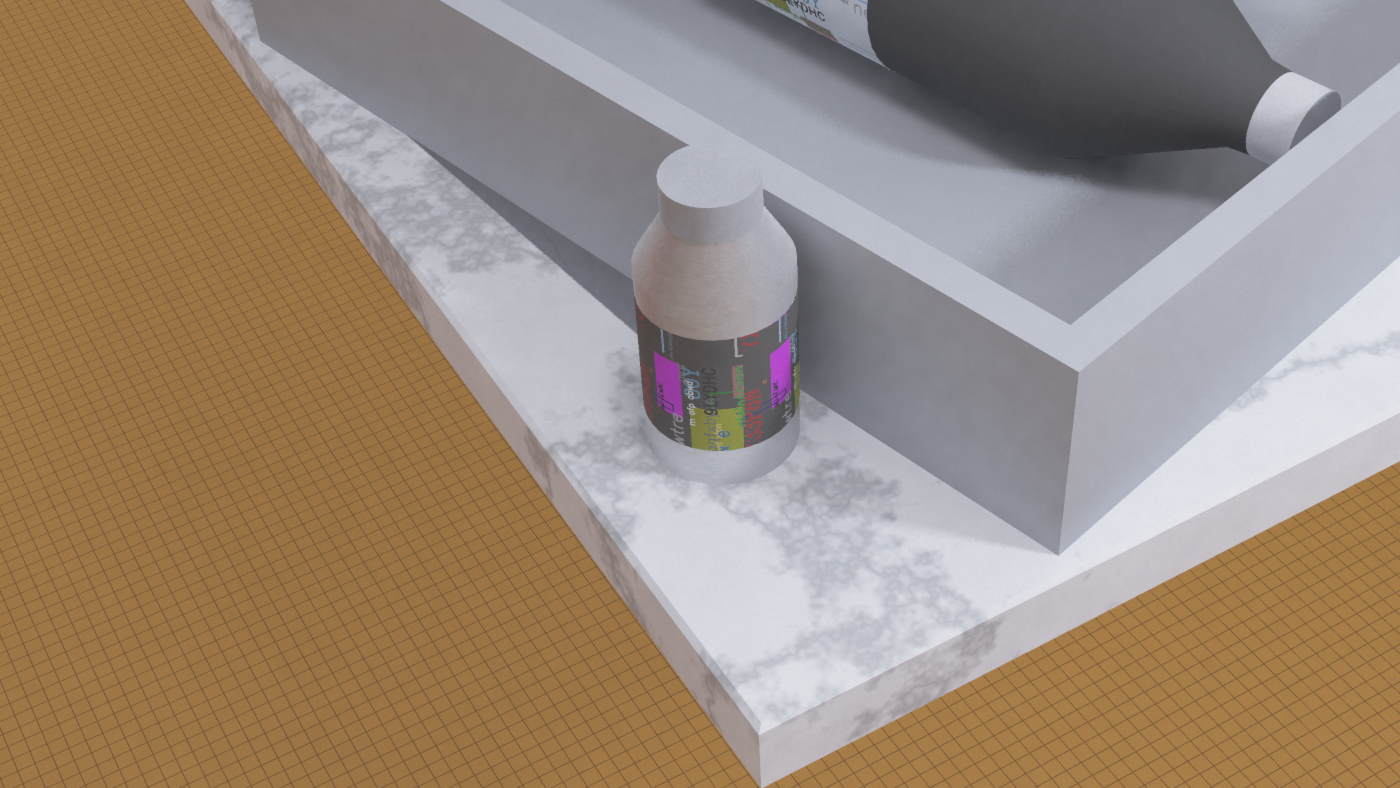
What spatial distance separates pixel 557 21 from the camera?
32.35 inches

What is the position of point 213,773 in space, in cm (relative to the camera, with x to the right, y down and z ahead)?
(-37.2, 29.0, 158.7)

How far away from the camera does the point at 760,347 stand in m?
0.60

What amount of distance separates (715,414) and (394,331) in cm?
135.6

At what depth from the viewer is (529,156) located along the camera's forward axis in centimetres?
71.8

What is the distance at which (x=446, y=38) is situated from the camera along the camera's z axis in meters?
0.72

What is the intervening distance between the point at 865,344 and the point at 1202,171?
178 mm

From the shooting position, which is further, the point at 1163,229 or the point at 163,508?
the point at 163,508

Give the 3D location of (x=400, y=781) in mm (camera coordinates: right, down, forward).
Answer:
(-227, 294, 1574)

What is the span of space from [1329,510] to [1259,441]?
114.3cm

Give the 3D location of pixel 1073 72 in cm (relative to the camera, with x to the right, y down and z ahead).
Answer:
(12.4, -10.6, 68.8)

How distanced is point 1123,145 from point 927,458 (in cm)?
14.5

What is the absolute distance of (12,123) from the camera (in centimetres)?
220.8

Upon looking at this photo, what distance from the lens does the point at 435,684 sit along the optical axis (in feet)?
5.38

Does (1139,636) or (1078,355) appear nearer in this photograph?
(1078,355)

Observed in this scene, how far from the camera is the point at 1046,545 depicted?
2.018 feet

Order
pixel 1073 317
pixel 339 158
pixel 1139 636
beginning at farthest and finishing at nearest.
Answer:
pixel 1139 636 → pixel 339 158 → pixel 1073 317

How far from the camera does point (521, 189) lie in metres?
0.73

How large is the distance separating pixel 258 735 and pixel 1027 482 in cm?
112.3

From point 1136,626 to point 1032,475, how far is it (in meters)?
1.09

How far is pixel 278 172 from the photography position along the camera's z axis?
2.12 meters

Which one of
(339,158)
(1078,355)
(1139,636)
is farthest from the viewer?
(1139,636)
